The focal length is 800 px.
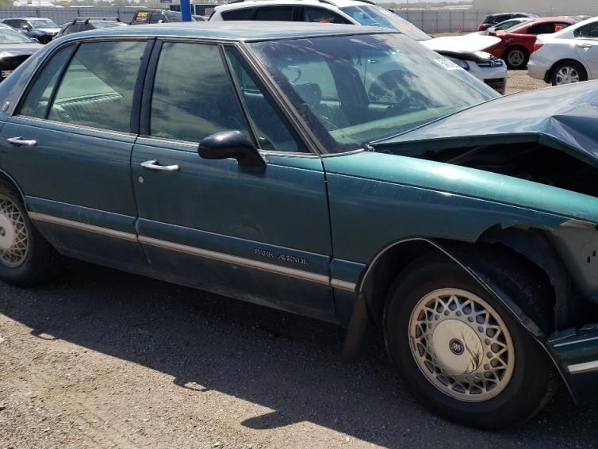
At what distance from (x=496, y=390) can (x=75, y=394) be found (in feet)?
6.57

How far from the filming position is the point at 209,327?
4.62 m

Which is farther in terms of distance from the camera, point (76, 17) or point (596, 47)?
point (76, 17)

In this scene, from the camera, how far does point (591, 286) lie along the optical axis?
2978 mm

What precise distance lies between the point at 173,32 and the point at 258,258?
1.40 metres

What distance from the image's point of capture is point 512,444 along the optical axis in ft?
10.6

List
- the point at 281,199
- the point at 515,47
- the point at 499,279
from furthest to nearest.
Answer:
the point at 515,47 > the point at 281,199 > the point at 499,279

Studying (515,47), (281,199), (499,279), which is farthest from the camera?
(515,47)

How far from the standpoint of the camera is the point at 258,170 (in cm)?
373

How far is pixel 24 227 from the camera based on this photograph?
5168 millimetres

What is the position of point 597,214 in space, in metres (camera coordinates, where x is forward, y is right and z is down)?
(2.90, 1.11, -0.04)

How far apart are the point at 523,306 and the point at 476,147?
0.83 m

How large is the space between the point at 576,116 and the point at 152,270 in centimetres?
237

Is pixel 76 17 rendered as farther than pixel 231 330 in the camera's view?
Yes

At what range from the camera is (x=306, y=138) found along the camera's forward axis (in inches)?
144

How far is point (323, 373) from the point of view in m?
3.97

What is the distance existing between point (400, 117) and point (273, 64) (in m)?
0.69

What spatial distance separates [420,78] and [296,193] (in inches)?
51.3

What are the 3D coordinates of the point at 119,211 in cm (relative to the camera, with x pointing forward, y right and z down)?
(441, -97, -7)

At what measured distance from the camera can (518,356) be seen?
10.2ft

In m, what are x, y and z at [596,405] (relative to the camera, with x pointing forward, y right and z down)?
(3.47, 1.33, 0.81)

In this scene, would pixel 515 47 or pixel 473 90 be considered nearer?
pixel 473 90

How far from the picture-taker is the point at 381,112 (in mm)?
4009
